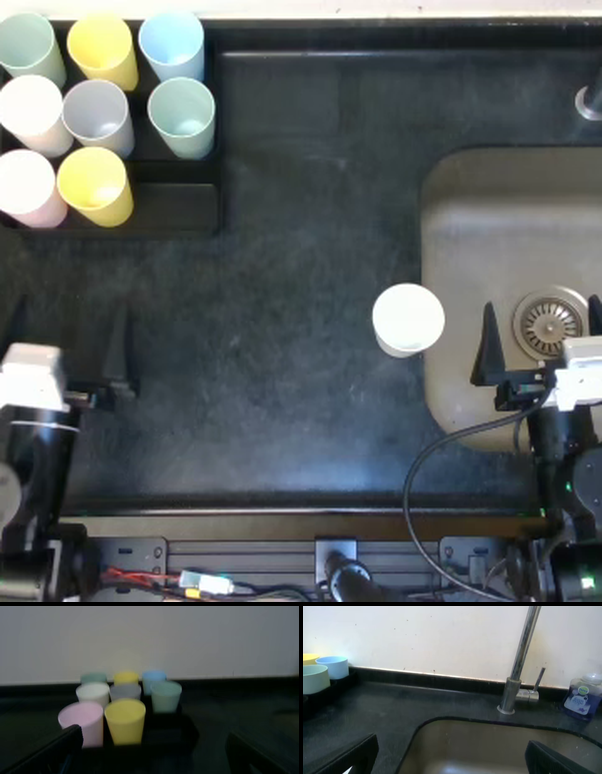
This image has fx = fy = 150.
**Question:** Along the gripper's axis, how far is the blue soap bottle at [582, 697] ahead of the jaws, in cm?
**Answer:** The blue soap bottle at [582, 697] is 26.2 cm ahead.

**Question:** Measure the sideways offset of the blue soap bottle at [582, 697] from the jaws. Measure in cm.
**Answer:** Roughly 32.3 cm right for the blue soap bottle at [582, 697].

